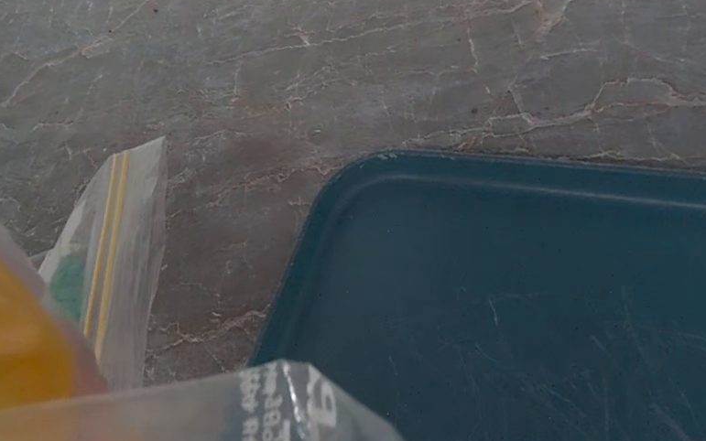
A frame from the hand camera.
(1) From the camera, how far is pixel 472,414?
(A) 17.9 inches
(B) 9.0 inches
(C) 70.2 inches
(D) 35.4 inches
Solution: B
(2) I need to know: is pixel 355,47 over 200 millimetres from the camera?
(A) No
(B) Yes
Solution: B
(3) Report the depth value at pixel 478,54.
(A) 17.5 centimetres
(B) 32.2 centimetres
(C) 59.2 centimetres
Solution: B
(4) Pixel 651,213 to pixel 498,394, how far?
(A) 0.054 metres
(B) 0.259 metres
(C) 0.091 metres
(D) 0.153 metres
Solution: C
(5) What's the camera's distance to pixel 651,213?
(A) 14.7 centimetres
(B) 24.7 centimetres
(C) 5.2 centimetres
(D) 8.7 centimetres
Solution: B
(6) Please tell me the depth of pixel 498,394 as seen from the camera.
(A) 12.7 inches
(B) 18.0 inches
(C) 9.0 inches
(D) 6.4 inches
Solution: C
